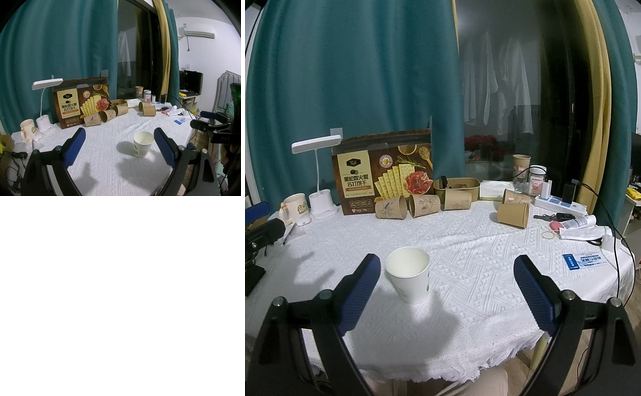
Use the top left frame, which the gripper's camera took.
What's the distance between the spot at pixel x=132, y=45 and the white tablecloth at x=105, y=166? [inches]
around 64.3 inches

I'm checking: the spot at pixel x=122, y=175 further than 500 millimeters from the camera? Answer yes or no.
no

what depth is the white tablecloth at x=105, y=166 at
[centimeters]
around 26.1 centimeters

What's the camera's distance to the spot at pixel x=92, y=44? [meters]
around 0.535 meters

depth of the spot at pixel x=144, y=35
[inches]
around 45.1 inches

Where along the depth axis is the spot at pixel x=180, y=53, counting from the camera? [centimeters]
around 166.5 centimeters

